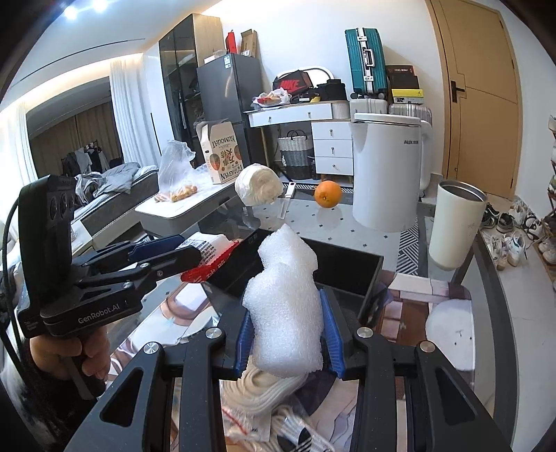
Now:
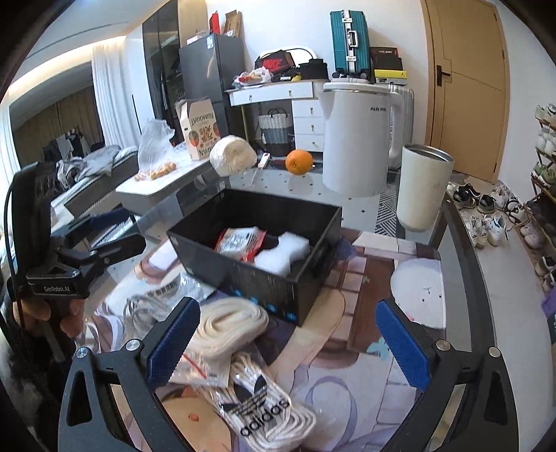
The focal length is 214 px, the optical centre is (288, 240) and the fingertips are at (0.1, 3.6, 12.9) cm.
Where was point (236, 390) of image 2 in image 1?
[279, 441]
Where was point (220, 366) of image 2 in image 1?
[261, 420]
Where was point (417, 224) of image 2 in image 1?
[450, 264]
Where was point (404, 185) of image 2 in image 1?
[438, 224]
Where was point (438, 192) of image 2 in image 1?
[472, 231]
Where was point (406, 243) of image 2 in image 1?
[439, 283]
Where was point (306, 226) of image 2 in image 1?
[348, 275]
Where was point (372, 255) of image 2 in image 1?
[408, 299]
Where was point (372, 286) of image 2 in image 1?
[408, 332]
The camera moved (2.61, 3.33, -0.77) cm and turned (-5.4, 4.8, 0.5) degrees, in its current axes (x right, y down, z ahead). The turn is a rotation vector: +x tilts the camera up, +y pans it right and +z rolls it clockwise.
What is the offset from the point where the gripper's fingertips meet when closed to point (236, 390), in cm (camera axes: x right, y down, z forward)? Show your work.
Match in image 1: (279, 441)
Lens distortion: too large to triangulate
Depth by eye ≈ 13.6 cm
Right of the camera ≈ -4.2 cm
Down from the camera ≈ 11.9 cm
Offset = (right, down, depth) - fingertips = (-4.2, 11.9, 13.6) - (0.1, 3.6, 12.9) = (-4.3, 8.3, 0.7) cm
Between the fingers? no
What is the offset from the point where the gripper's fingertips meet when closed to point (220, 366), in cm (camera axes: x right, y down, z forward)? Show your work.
Match in image 1: (261, 420)
Lens distortion: too large to triangulate
Depth by eye ≈ 14.9 cm
Right of the camera ≈ -5.6 cm
Down from the camera ≈ 10.4 cm
Offset = (right, down, depth) - fingertips = (-5.6, 10.4, 14.9) - (0.1, 3.6, 12.9) = (-5.7, 6.8, 2.0) cm
Between the fingers? no
